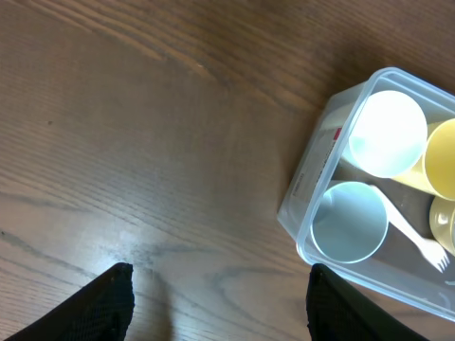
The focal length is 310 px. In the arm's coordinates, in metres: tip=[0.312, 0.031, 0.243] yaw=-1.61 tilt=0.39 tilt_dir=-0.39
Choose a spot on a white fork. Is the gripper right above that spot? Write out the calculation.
White fork: at (431, 249)
Spot straight below the gripper: (183, 180)
Error right in the image ≈ 0.312 m
Error up in the image ≈ -0.089 m
Image right, in the arm's axes = (cos(yaw), sin(yaw)) = (cos(-1.61), sin(-1.61)) = (-0.039, -0.999)
Image up, in the arm's axes = (-sin(yaw), cos(yaw)) = (0.999, -0.039)
Move = error right * image right + error up * image up = 0.312 * (-0.039, -0.999) + (-0.089) * (0.999, -0.039) = (-0.101, -0.308) m
Target = tip + move = (0.312, 0.031) + (-0.101, -0.308) = (0.211, -0.277) m
Length of the move = sqrt((-0.101)^2 + (-0.308)^2) = 0.324 m
Lined up (within 0.02 m)? 0.324 >= 0.02, so no
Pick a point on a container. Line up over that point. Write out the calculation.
Container: at (395, 273)
Spot straight below the gripper: (183, 180)
Error right in the image ≈ 0.270 m
Error up in the image ≈ -0.121 m
Image right, in the arm's axes = (cos(yaw), sin(yaw)) = (cos(-1.61), sin(-1.61)) = (-0.039, -0.999)
Image up, in the arm's axes = (-sin(yaw), cos(yaw)) = (0.999, -0.039)
Move = error right * image right + error up * image up = 0.270 * (-0.039, -0.999) + (-0.121) * (0.999, -0.039) = (-0.131, -0.265) m
Target = tip + move = (0.312, 0.031) + (-0.131, -0.265) = (0.181, -0.234) m
Length of the move = sqrt((-0.131)^2 + (-0.265)^2) = 0.296 m
Lined up to begin with (within 0.02 m)? 0.296 >= 0.02, so no
